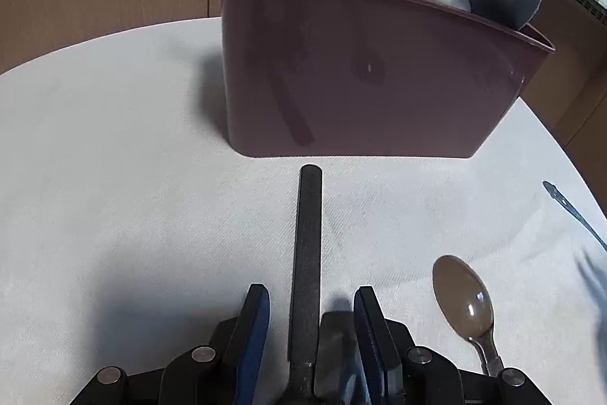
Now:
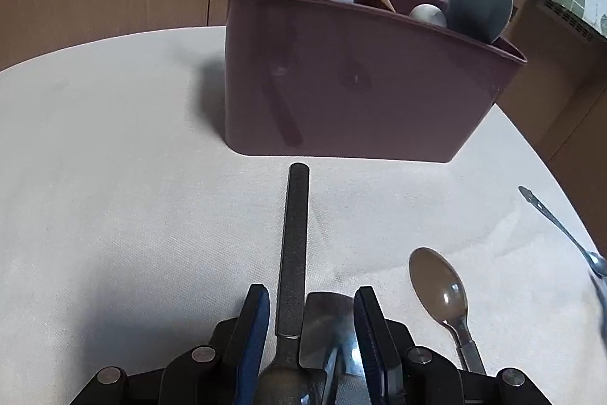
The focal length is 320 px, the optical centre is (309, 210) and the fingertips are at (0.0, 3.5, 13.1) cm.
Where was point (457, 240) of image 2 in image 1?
[481, 245]
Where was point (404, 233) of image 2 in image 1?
[425, 240]
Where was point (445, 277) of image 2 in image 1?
[469, 286]
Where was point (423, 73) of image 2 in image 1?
[444, 64]
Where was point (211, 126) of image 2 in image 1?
[213, 127]
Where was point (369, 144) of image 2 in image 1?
[384, 140]
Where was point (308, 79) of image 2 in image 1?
[317, 72]
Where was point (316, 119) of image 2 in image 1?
[327, 114]
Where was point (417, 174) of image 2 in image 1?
[438, 173]
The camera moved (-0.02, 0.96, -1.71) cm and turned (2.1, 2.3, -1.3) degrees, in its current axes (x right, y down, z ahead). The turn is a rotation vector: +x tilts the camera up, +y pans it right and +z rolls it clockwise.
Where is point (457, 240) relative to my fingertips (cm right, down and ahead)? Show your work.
In image 1: (481, 245)
Lens distortion: large, but it has little effect on this depth
With the camera's turn undone = (481, 245) rotated by (-2.1, -2.3, 1.3) degrees = (465, 260)
Shift in y = 260 - 240 = 20 px
Pixels from centre = 260 - 210 = 50 px
Depth = (focal length * move down - pixels from centre * move ahead) / shift = (320 * 0.96 - 50 * (-1.71)) / 20 = (307.2 - (-85.5)) / 20 = 392.7 / 20 = 19.6 cm
Right of the camera ≈ 9.8 cm
Down from the camera ≈ 2.0 cm
From the fingertips = (right, down, depth) - fingertips = (9.8, 2.0, 19.6) - (0.0, 3.5, 13.1) = (9.8, -1.5, 6.5) cm
Between the fingers? no
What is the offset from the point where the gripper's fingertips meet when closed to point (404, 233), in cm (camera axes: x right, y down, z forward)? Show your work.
In image 1: (425, 240)
Lens distortion: small
With the camera's turn undone = (425, 240) rotated by (-2.1, -2.3, 1.3) degrees = (410, 254)
Shift in y = 254 - 233 = 21 px
Pixels from centre = 254 - 210 = 44 px
Depth = (focal length * move down - pixels from centre * move ahead) / shift = (320 * 0.96 - 44 * (-1.71)) / 21 = (307.2 - (-75.24)) / 21 = 382.44 / 21 = 18.2 cm
Right of the camera ≈ 5.6 cm
Down from the camera ≈ 1.4 cm
From the fingertips = (right, down, depth) - fingertips = (5.6, 1.4, 18.2) - (0.0, 3.5, 13.1) = (5.6, -2.1, 5.1) cm
Between the fingers? no
